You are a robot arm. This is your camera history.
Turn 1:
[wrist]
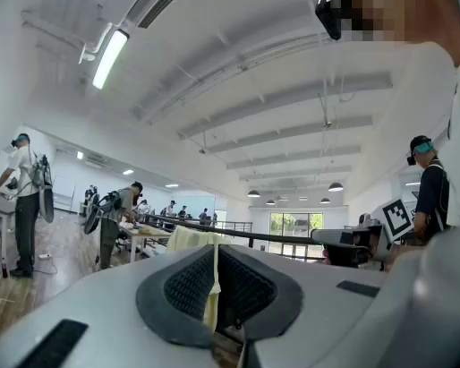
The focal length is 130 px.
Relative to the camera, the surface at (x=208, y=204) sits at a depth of 6.1 metres.
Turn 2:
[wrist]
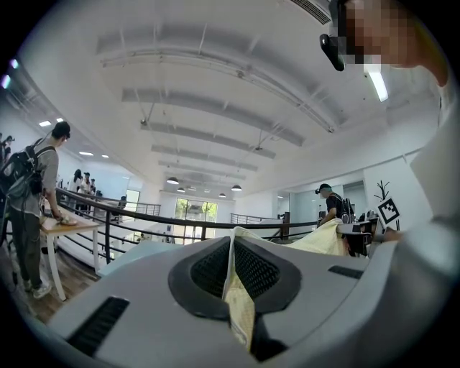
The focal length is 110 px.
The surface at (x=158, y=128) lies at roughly 3.3 metres from the camera.
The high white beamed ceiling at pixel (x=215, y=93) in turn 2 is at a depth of 2.1 metres.
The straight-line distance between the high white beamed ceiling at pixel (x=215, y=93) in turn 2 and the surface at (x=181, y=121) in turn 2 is 1.7 metres.
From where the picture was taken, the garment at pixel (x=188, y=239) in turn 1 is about 0.7 metres away.
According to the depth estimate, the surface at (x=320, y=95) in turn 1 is 2.2 metres from the camera.
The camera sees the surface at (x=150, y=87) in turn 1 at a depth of 2.2 metres.
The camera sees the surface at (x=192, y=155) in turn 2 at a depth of 5.2 metres.
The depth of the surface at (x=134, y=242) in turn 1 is 1.7 metres.
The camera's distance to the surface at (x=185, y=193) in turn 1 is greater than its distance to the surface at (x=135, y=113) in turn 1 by 3.3 metres.
